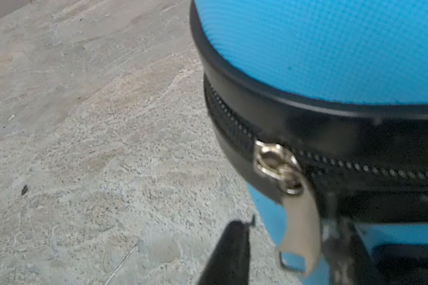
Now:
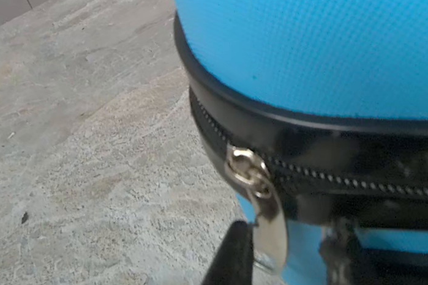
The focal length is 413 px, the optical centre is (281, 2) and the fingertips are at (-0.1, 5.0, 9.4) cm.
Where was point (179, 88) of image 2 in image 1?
[171, 73]
